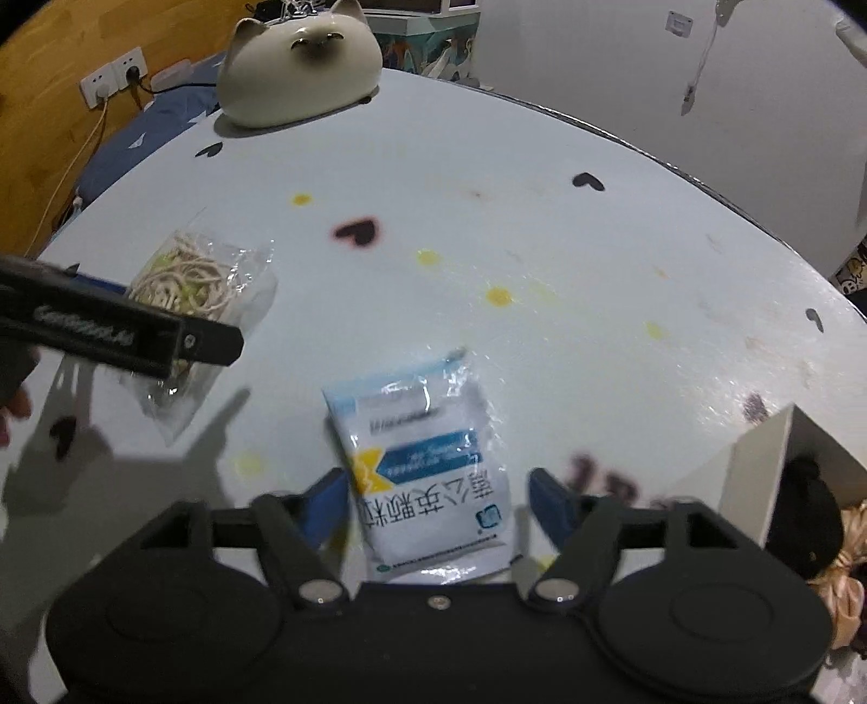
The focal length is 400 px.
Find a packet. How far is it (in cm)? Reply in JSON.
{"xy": [420, 441], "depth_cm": 13.9}
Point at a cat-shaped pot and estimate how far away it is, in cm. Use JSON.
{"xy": [314, 64], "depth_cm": 27.5}
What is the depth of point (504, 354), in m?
0.211
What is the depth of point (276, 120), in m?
0.309
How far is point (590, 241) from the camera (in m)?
0.260
